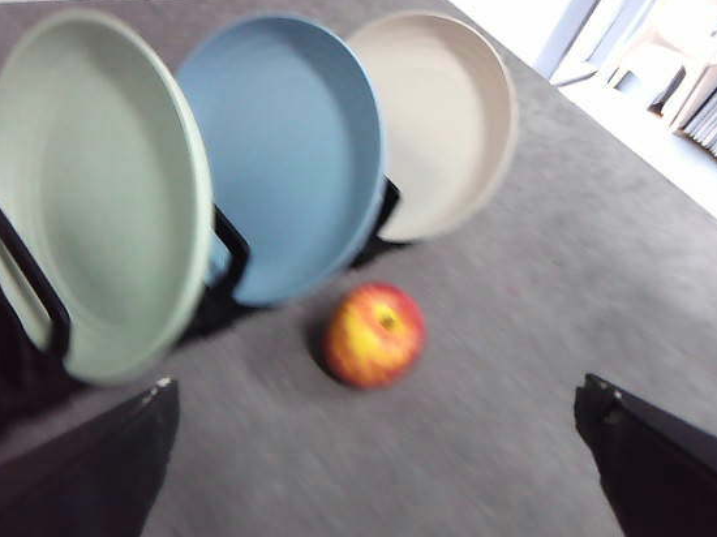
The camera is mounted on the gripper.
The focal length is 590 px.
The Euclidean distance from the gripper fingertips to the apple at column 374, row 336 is eleven inches.
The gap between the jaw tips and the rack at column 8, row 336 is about twelve inches.
